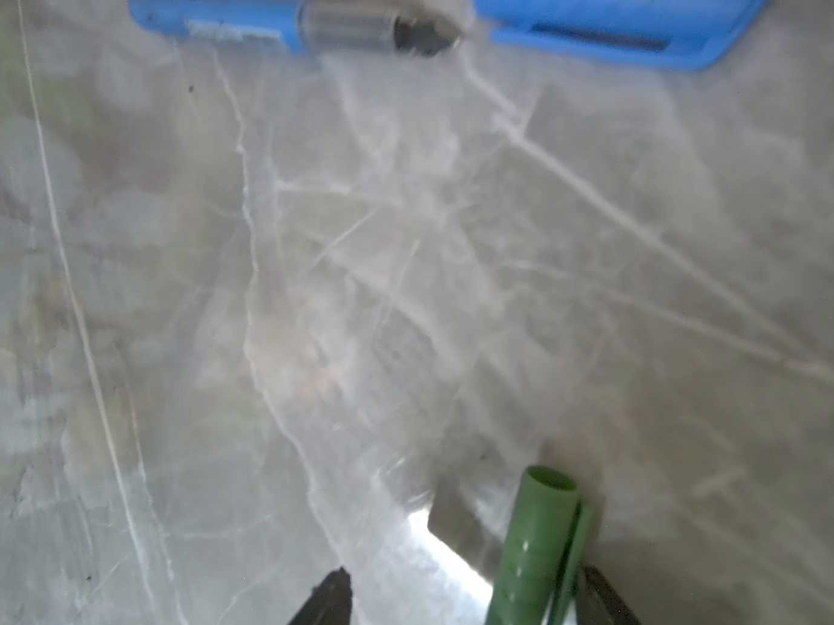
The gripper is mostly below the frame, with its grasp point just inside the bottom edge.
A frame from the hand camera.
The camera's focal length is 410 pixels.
the blue pen cap @ (659, 34) left/right of gripper: Right.
the green pen cap @ (551, 520) left/right of gripper: Right.
the blue pen cap @ (659, 34) offset from fingertips along pointing direction: 0.036 metres.
Hand cam up/down from the tool axis for the green pen cap @ (551, 520): Up.
depth of the green pen cap @ (551, 520): 0.092 metres.
